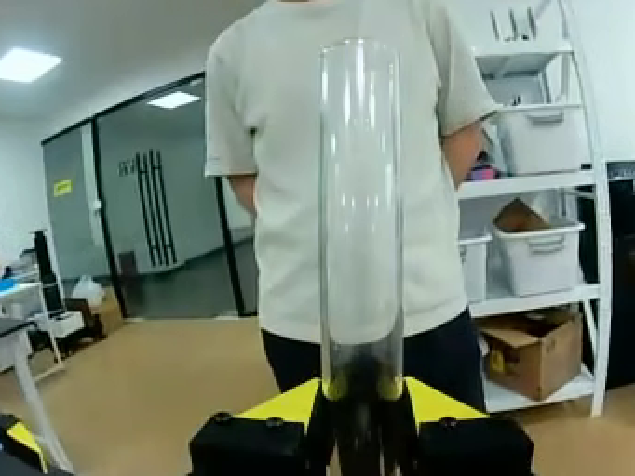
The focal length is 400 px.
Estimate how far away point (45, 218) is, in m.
3.59
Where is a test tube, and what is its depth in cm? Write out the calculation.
Pixel: (360, 216)
Edge pixels: (322, 340), (400, 339)
Size in pixels = sqrt((400 - 322)^2 + (340 - 339)^2) = 78 px
Actual size: about 2.0 cm
Depth = focal length * actual size / size in pixels = 400 * 2.0 / 78 = 10.3 cm
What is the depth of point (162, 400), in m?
1.91
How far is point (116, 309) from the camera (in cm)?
322.2
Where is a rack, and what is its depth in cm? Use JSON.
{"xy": [531, 58], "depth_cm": 127.7}
